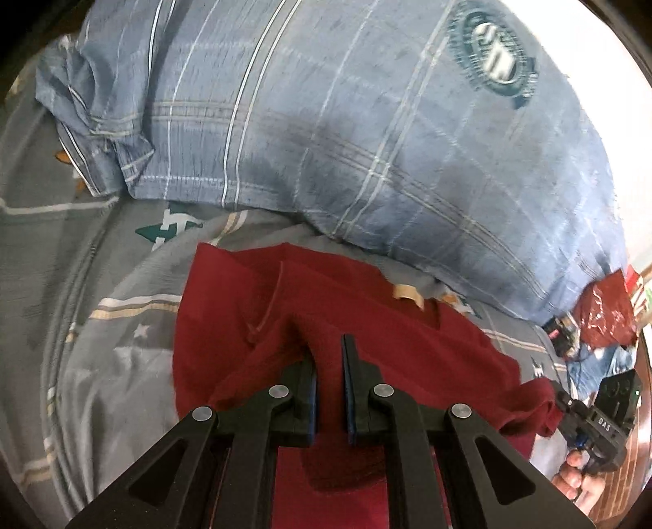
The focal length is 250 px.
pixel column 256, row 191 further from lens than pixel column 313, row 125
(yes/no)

Yes.

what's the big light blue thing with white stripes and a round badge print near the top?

It looks like a pillow in a striped blue cover.

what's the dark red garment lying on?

a grey patterned bed sheet

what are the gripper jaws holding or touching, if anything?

Looks like the dark red fabric.

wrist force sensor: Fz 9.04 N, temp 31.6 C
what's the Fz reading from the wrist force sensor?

The wrist force sensor reads Fz at 9.04 N.

